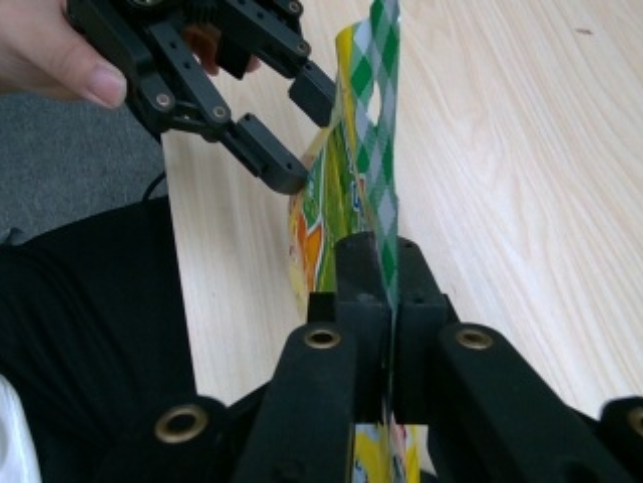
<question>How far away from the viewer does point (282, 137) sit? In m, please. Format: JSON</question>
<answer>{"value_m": 0.342}</answer>
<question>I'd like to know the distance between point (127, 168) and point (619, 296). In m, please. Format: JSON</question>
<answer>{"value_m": 1.030}</answer>
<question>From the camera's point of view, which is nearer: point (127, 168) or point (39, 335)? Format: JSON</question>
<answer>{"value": "point (39, 335)"}</answer>
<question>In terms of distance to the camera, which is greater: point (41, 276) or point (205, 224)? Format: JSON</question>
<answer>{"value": "point (41, 276)"}</answer>
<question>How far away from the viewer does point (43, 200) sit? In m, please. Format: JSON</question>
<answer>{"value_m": 1.025}</answer>
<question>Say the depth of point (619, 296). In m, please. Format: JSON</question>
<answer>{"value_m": 0.293}</answer>
